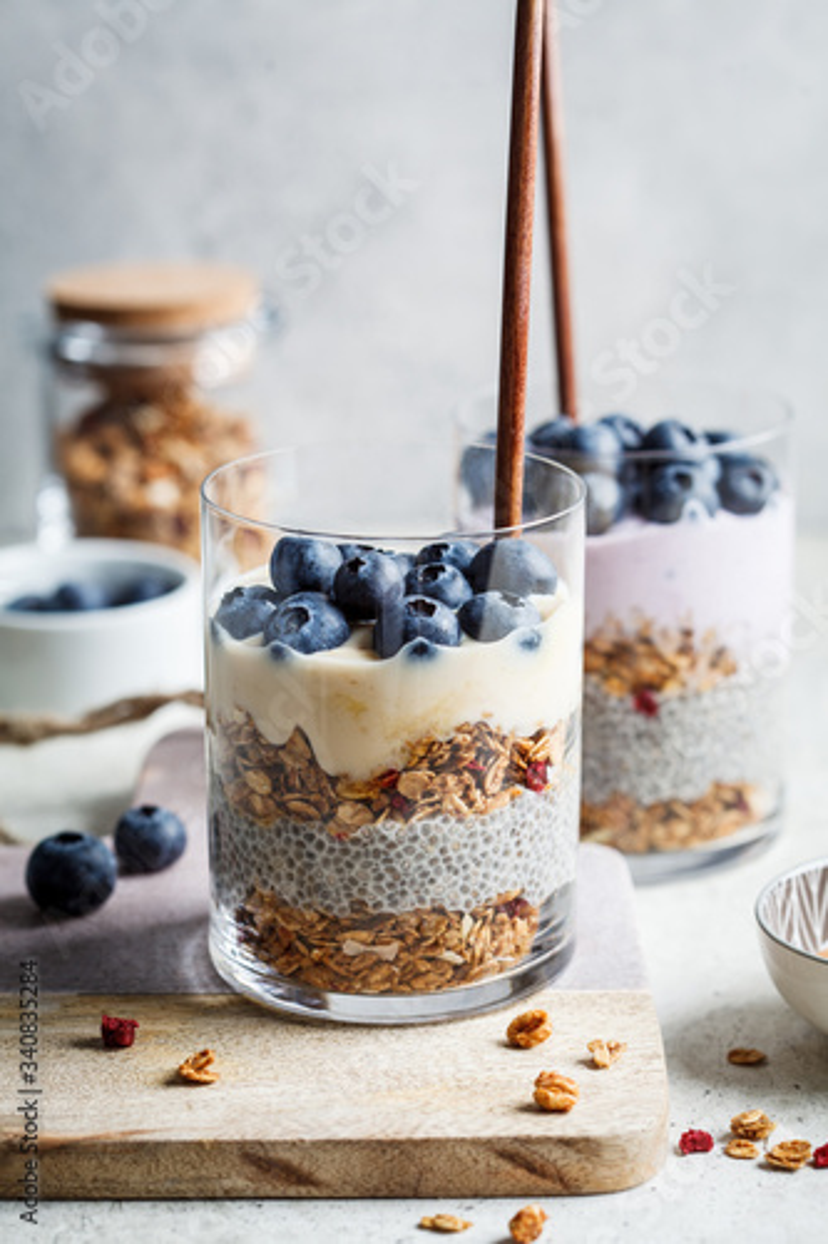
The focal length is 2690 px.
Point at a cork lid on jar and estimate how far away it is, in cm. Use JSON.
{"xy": [155, 294], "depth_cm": 85.0}
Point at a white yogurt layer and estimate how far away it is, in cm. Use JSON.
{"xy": [401, 687], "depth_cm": 52.5}
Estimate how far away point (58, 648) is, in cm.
70.2
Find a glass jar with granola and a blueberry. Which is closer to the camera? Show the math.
Glass jar with granola: pixel (389, 735), depth ≈ 52.6 cm
Blueberry: pixel (70, 874), depth ≈ 59.7 cm
Depths: 52.6 < 59.7
Closer to the camera: glass jar with granola
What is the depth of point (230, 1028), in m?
0.552
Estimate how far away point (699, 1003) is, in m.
0.586
